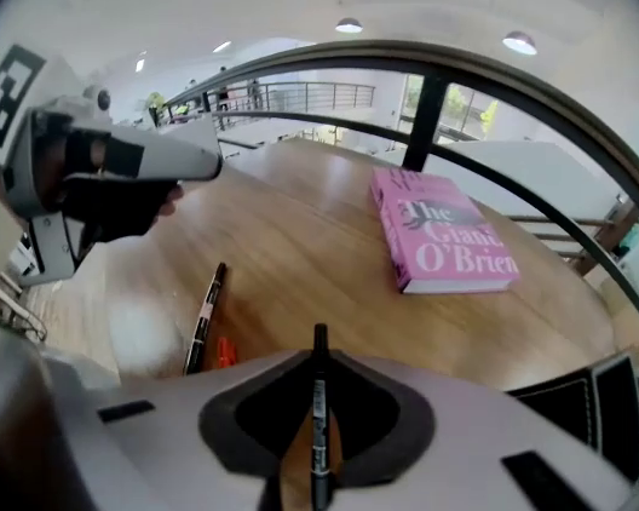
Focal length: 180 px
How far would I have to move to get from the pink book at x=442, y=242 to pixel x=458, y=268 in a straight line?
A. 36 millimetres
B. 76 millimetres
A
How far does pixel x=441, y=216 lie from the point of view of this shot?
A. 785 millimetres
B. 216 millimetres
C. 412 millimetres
B
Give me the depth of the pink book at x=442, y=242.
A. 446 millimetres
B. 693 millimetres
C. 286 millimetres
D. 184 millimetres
D
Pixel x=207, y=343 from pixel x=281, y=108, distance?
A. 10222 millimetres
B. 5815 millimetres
B
